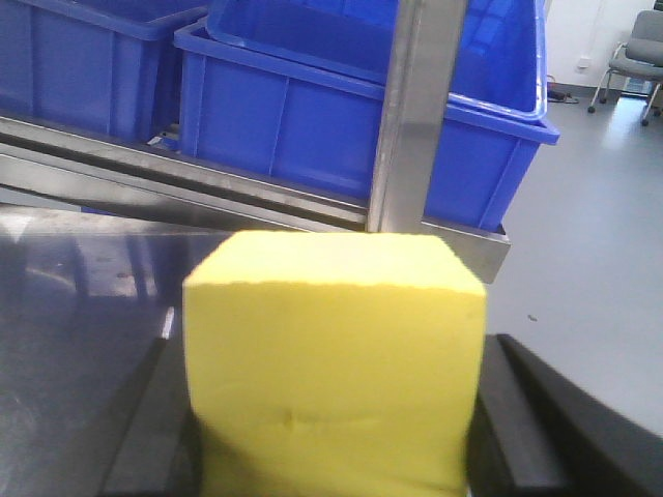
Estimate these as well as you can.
What's the depth to the yellow foam block at pixel (334, 342) (inches)? Write 'None' for anything that's not in the picture. 3.2 in
does the surface at (271, 418) sit closer to the lens than the surface at (20, 369) does yes
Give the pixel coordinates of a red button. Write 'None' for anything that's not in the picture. None
how far between the surface at (260, 257) and the surface at (387, 286)
(Unit: inches) 0.9 in
